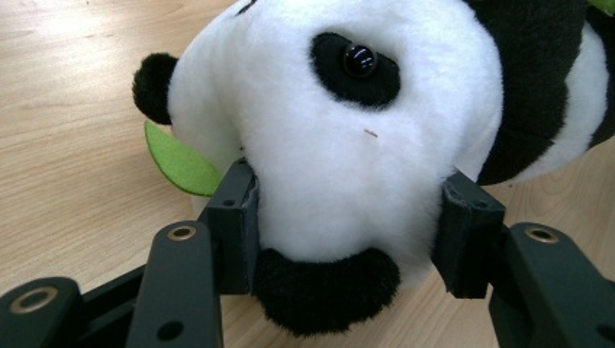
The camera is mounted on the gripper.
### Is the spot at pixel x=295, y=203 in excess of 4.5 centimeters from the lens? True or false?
true

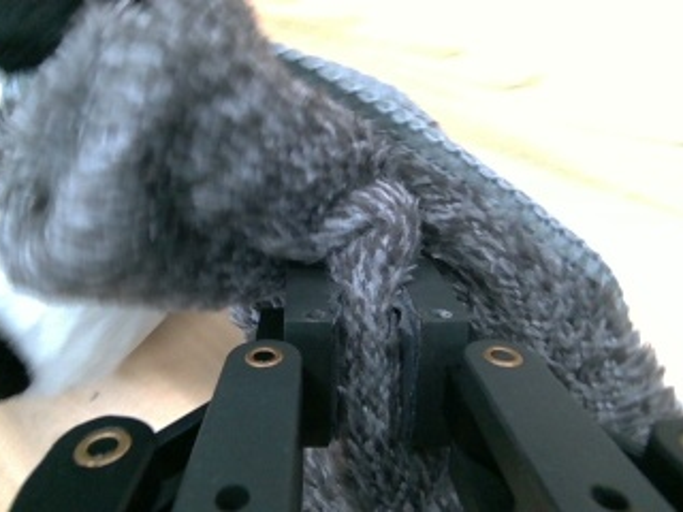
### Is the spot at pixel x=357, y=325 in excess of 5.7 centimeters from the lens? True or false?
true

